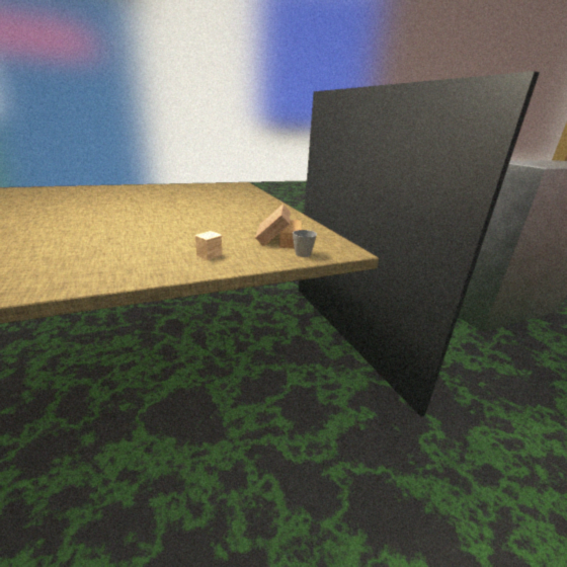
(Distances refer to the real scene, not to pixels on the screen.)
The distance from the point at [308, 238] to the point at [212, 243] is 0.214 m.
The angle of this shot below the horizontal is 26°.
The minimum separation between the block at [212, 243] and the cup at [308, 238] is 0.163 m.
